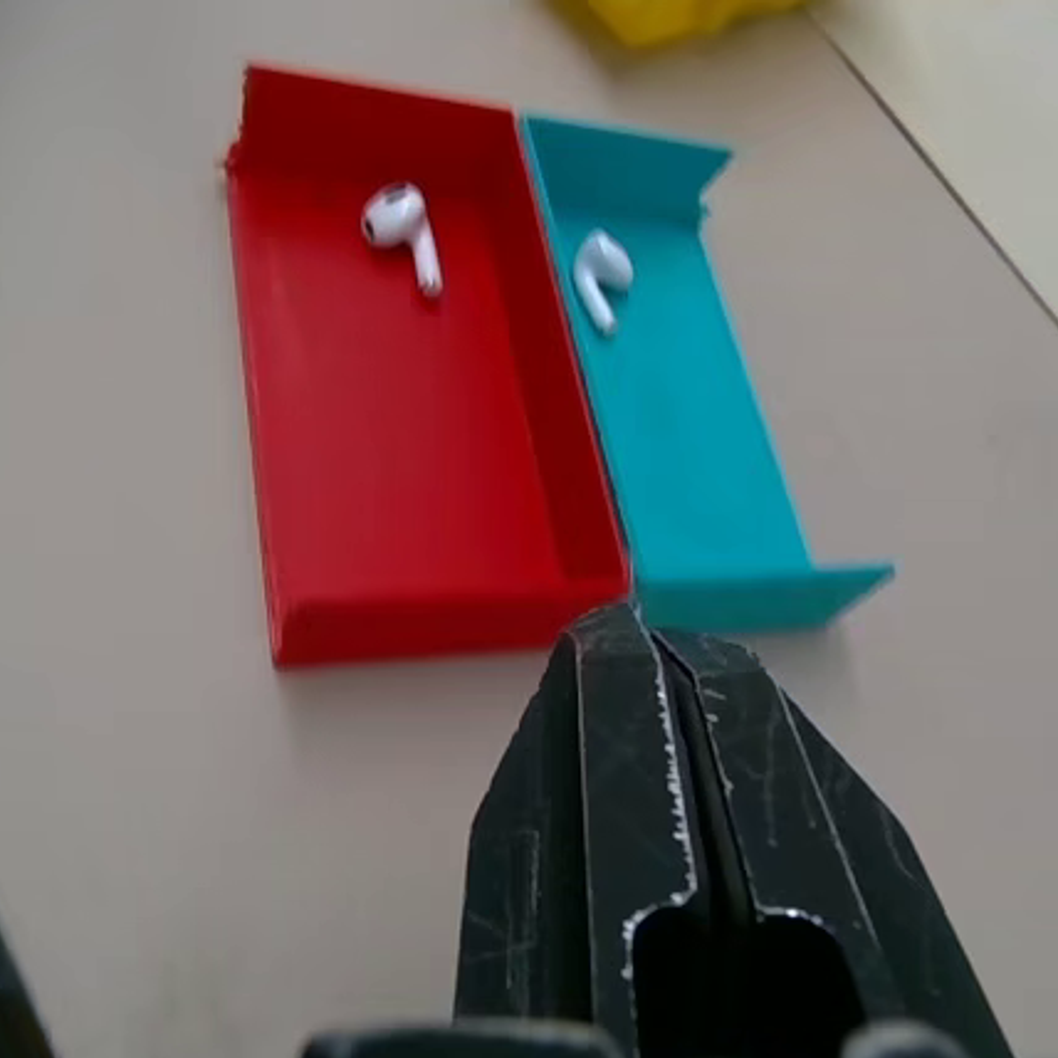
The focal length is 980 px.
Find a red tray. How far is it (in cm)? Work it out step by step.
Position in the image: (436, 512)
Edge pixels: (247, 370), (569, 339)
Size in the image = sqrt((569 - 247)^2 + (370 - 339)^2) = 323 px
Real size ≈ 8.0 cm
Distance from the camera = focal length * real size / size in the image = 980 * 8.0 / 323 = 24.3 cm
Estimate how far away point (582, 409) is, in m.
0.238
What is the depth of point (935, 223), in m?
0.374
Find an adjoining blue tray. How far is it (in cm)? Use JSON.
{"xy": [695, 512], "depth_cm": 26.9}
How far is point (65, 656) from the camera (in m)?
0.199
